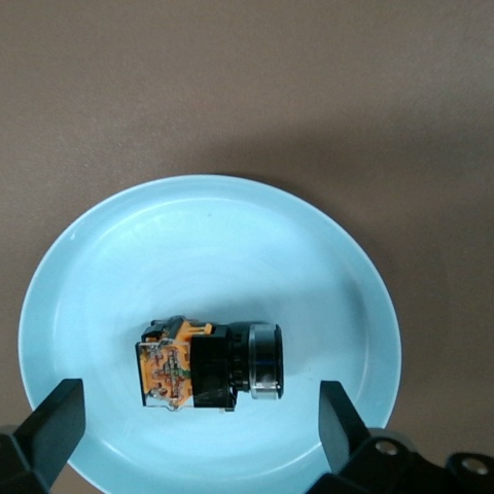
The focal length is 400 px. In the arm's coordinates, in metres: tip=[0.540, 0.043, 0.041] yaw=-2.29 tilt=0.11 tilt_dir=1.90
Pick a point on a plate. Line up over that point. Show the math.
Plate: pixel (204, 221)
Where the gripper would land: (205, 383)
Gap right in the image ≈ -0.001 m
Gap up in the image ≈ 0.071 m
Image right, in the arm's axes = (cos(yaw), sin(yaw)) = (cos(-2.29), sin(-2.29)) = (-0.659, -0.752)
Image up, in the arm's axes = (-sin(yaw), cos(yaw)) = (0.752, -0.659)
Move = gap right × image right + gap up × image up = -0.001 × (-0.659, -0.752) + 0.071 × (0.752, -0.659) = (0.054, -0.046) m
Target = tip + move = (0.540, 0.043) + (0.054, -0.046) = (0.594, -0.003) m
Distance to move = √(0.054² + (-0.046)²) = 0.071 m
Lined up before the move (within 0.02 m)? 0.071 ≥ 0.02, so no
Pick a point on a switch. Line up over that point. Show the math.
Switch: pixel (207, 365)
Where the gripper would land: (205, 383)
Gap right in the image ≈ 0.001 m
Gap up in the image ≈ 0.009 m
Image right, in the arm's axes = (cos(yaw), sin(yaw)) = (cos(-2.29), sin(-2.29)) = (-0.659, -0.752)
Image up, in the arm's axes = (-sin(yaw), cos(yaw)) = (0.752, -0.659)
Move = gap right × image right + gap up × image up = 0.001 × (-0.659, -0.752) + 0.009 × (0.752, -0.659) = (0.006, -0.007) m
Target = tip + move = (0.540, 0.043) + (0.006, -0.007) = (0.546, 0.036) m
Distance to move = √(0.006² + (-0.007)²) = 0.009 m
Lined up before the move (within 0.02 m)? 0.009 < 0.02, so yes
